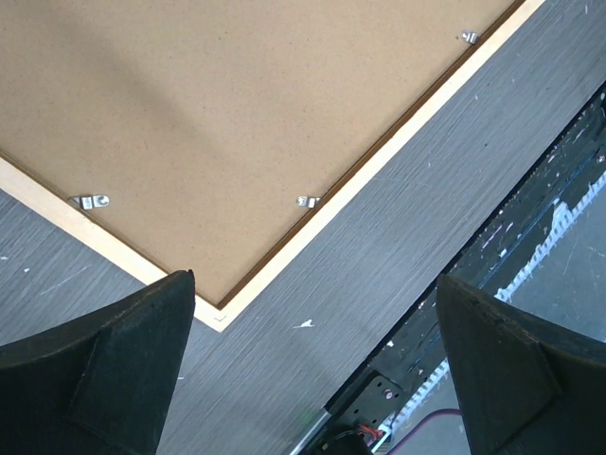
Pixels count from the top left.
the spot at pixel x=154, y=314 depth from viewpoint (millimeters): 115
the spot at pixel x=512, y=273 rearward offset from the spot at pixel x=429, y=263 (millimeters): 70
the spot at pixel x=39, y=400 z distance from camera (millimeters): 69
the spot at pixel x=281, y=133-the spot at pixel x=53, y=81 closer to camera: spot at pixel x=53, y=81
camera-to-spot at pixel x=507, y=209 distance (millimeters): 461
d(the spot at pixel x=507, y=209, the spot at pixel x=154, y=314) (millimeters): 446
